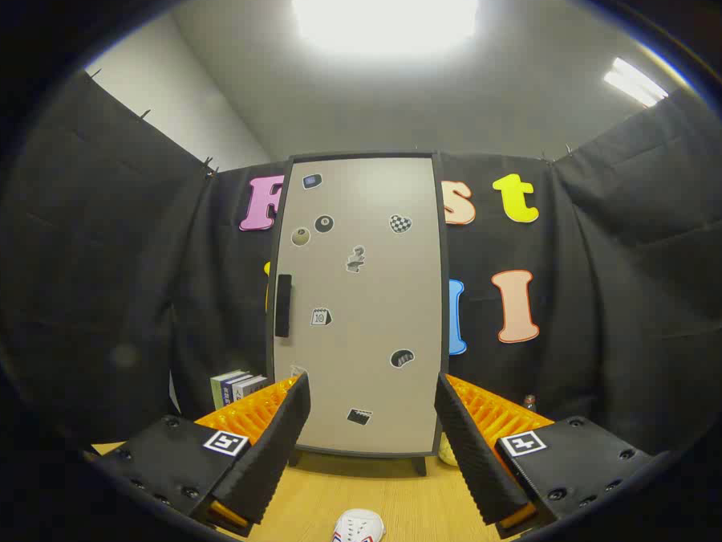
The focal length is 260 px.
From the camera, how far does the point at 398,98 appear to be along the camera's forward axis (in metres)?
2.10

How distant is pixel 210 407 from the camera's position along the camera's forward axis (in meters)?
0.84

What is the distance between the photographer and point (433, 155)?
1.856 ft

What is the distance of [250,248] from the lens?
1044 millimetres

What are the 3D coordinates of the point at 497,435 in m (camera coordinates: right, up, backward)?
(0.052, -0.074, -0.073)

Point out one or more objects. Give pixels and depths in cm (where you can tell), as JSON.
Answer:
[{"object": "shoe cabinet", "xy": [361, 303], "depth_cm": 51.6}, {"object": "black handle", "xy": [283, 305], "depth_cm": 52.6}, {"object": "white shoe", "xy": [357, 531]}, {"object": "wooden floor", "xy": [412, 501]}, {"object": "bright ceiling light", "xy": [385, 15]}]

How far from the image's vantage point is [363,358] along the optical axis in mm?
493

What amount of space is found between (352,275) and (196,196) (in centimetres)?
114.7

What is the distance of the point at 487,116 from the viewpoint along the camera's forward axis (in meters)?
2.10

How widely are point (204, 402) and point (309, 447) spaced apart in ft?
2.25

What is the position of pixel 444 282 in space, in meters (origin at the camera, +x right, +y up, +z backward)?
(0.162, -0.025, -0.496)

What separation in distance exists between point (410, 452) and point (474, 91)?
301.4cm

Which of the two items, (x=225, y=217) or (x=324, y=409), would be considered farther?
(x=225, y=217)

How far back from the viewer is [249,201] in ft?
3.71

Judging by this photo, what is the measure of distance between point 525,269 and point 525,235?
0.505 ft

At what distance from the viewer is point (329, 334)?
1.685 feet

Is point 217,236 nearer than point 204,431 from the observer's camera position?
No

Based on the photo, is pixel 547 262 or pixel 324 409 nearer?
pixel 324 409
